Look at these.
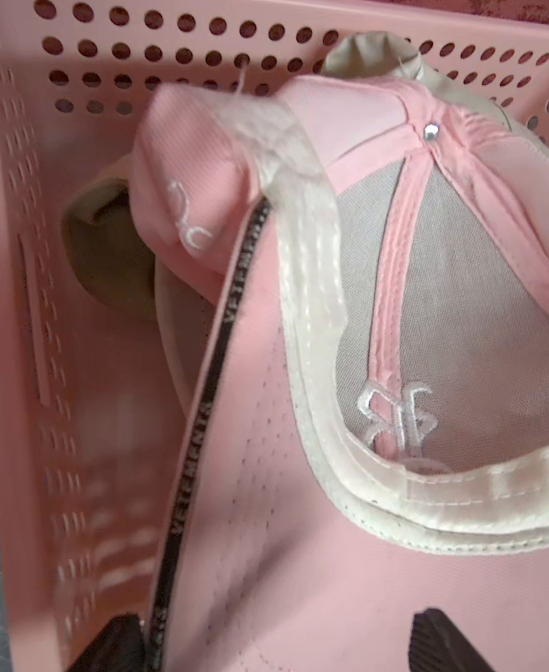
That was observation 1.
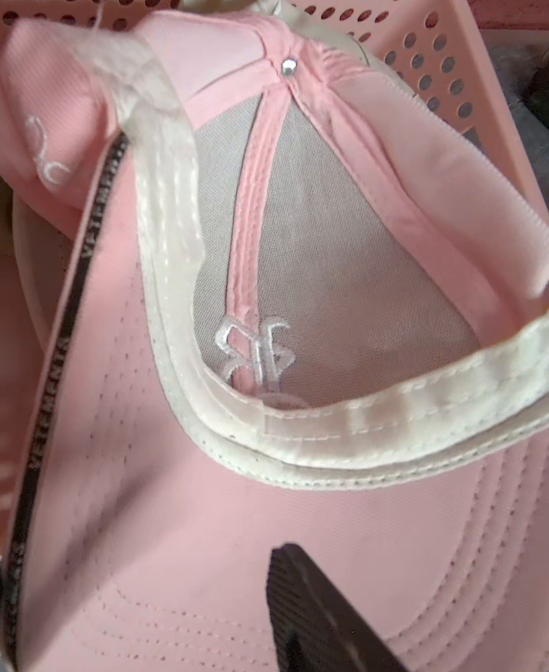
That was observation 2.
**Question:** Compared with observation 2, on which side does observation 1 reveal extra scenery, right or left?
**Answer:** Left.

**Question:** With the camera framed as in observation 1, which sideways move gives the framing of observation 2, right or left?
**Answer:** Right.

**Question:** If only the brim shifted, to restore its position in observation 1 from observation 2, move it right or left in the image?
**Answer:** Right.

